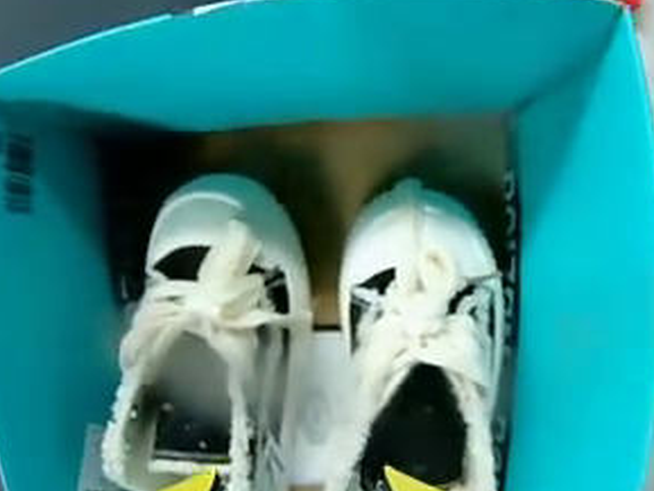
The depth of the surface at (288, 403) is 27.5 cm.
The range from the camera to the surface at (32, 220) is 21.4 cm.
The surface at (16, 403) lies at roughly 18.6 cm from the camera.
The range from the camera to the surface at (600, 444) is 17.1 cm.
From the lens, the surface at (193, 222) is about 25.9 cm away.
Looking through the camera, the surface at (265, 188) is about 28.6 cm away.
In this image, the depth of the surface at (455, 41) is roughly 19.3 cm.
